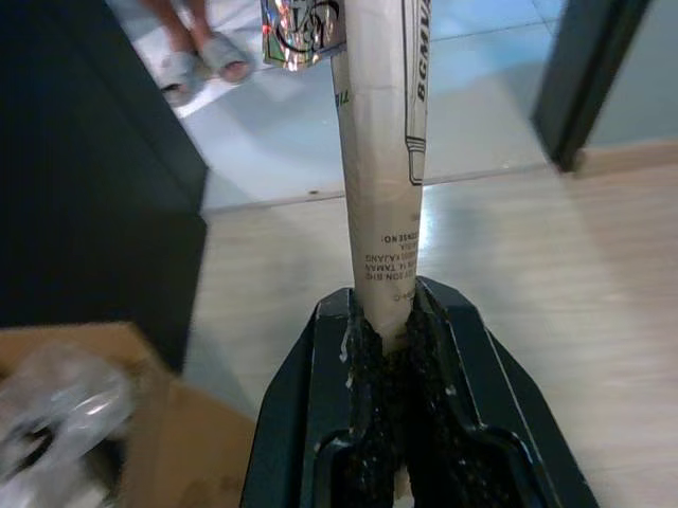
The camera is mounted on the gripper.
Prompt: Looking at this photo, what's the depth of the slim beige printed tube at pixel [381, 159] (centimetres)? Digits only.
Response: 7.2

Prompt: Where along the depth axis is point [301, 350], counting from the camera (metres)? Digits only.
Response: 0.076

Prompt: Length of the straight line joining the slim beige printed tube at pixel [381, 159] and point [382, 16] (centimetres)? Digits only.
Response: 2.1

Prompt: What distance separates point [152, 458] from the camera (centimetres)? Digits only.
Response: 34.9

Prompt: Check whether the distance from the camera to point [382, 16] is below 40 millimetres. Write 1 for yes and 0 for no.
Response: 0

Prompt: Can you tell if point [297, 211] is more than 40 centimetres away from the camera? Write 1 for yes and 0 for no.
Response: 1

